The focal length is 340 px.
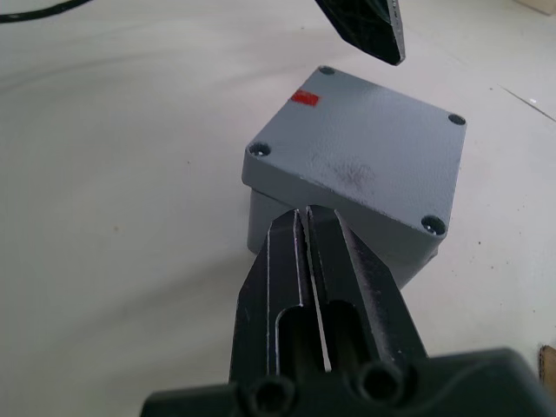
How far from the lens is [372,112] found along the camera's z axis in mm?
135

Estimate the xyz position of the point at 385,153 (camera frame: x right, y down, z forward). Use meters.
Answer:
(0.037, -0.019, 0.119)

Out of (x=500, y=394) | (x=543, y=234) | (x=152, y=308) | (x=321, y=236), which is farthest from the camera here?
(x=543, y=234)

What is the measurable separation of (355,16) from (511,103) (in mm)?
199

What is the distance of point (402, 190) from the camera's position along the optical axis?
0.107 meters

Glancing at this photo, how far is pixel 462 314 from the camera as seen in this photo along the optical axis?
0.138 meters

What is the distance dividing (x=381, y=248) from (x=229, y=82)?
159mm

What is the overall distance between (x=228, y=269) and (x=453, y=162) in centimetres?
9.2

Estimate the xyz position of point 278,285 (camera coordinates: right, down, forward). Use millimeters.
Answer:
(0, 16, 69)

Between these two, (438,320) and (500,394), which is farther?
(438,320)

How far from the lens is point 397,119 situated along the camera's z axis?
0.135 metres

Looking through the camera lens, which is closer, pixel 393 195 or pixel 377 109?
pixel 393 195

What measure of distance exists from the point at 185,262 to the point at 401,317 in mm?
90

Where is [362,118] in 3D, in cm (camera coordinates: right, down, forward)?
(3.3, -3.4, 13.2)

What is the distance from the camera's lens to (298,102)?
5.13 inches

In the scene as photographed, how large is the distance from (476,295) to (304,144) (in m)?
0.102

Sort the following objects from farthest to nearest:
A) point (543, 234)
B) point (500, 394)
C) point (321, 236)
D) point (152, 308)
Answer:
point (543, 234) → point (152, 308) → point (321, 236) → point (500, 394)

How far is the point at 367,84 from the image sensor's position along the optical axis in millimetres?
146

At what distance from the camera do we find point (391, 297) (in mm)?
66

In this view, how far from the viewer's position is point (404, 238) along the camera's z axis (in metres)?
0.102

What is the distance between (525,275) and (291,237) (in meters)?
0.135

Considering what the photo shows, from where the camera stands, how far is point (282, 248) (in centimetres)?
8.5

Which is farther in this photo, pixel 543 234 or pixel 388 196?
pixel 543 234
